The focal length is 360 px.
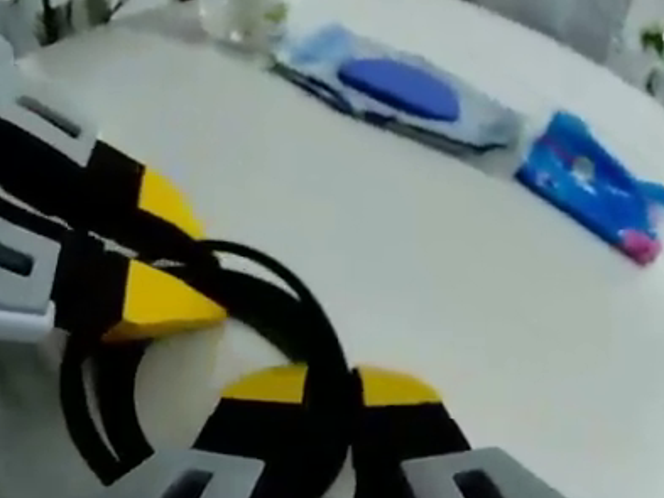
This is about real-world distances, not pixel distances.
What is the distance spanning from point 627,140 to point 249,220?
47.1cm

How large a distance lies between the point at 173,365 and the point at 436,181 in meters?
0.176

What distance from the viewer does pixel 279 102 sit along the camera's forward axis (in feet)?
0.823

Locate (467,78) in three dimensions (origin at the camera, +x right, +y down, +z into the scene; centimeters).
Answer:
(15.1, -18.4, 34.3)

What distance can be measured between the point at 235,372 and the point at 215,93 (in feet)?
0.712

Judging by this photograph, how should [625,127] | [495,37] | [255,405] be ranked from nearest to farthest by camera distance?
[255,405], [625,127], [495,37]

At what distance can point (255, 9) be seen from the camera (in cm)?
27.5

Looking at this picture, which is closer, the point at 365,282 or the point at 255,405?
the point at 255,405

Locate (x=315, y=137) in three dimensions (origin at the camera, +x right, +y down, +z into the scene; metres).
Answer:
(-0.011, -0.072, 0.226)

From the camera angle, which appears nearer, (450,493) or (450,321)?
(450,493)

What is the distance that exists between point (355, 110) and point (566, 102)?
12.91 inches

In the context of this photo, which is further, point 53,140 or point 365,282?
point 365,282

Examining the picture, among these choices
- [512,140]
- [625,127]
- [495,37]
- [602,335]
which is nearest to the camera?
[602,335]

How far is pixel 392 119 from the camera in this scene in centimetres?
23.6

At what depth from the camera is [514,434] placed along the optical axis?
118 millimetres

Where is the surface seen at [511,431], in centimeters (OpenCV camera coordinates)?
(7.2, 7.6, 11.9)

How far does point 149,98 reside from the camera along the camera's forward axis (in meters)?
0.240

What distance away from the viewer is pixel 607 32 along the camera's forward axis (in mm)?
669

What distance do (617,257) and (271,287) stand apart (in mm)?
226

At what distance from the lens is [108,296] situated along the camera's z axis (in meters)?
0.085

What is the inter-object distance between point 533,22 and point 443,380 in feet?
3.745

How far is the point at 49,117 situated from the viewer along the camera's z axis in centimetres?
8.6

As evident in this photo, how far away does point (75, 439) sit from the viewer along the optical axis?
0.091 meters
